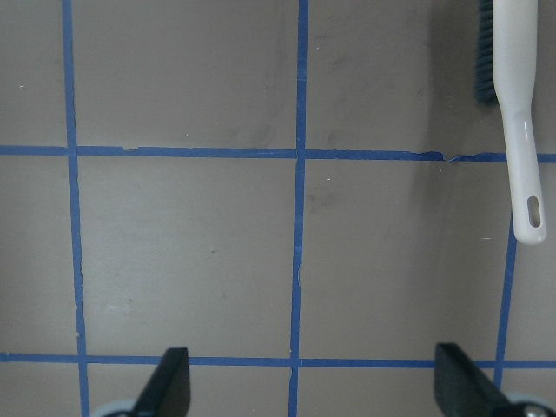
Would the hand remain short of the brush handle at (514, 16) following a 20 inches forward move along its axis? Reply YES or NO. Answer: NO
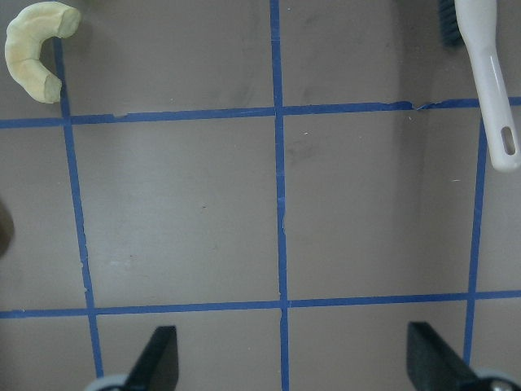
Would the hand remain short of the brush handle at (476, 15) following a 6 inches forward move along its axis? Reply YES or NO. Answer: YES
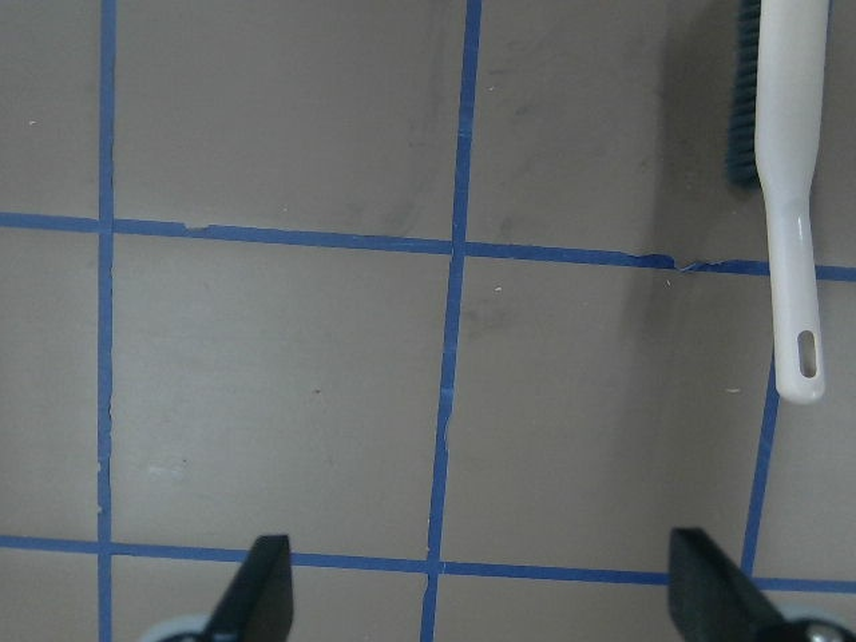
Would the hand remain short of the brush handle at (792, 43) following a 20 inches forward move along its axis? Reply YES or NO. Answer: NO
